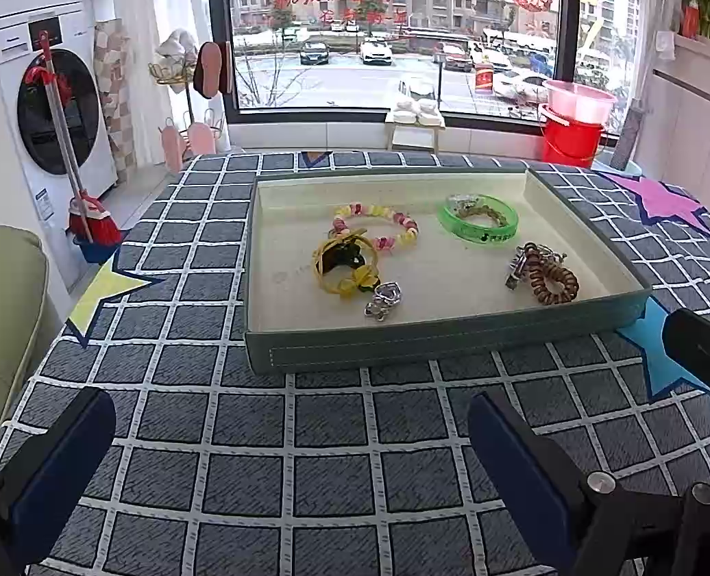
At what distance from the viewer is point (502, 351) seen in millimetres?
262

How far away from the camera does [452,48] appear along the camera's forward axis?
1827mm

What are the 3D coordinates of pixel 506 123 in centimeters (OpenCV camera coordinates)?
(80.0, -81.8, 195.3)

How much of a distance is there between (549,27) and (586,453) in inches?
88.05

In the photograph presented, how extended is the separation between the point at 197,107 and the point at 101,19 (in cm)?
66.8

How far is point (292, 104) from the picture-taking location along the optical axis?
2.01 metres

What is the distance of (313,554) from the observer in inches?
6.27

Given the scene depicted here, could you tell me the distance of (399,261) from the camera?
1.078ft

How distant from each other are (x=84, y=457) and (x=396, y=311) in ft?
0.74

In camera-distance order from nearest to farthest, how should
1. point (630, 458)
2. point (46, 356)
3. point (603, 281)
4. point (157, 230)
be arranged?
point (630, 458) < point (46, 356) < point (603, 281) < point (157, 230)

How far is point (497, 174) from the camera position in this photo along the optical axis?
0.41 m

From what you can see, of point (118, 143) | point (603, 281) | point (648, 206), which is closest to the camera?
point (603, 281)

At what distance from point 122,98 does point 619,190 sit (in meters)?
1.88

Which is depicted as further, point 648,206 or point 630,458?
point 648,206

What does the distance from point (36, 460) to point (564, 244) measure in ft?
1.34

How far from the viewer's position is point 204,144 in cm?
168.1

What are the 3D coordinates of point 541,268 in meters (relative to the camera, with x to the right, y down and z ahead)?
(0.144, -0.013, 0.304)

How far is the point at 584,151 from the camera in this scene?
1728mm

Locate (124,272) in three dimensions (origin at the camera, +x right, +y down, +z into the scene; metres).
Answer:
(-0.188, -0.011, 0.309)

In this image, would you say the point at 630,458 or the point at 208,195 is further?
the point at 208,195

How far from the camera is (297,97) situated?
1.99 metres

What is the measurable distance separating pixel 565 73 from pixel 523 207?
1.95 metres

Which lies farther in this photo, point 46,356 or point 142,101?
point 142,101
